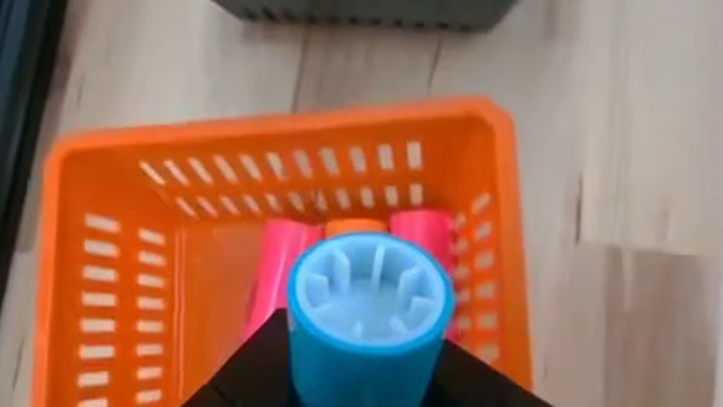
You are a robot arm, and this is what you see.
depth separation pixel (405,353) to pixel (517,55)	5.2 inches.
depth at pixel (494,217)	5.2 inches.
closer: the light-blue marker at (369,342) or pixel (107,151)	The light-blue marker at (369,342).
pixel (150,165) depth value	5.9 inches.
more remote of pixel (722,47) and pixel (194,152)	Pixel (722,47).
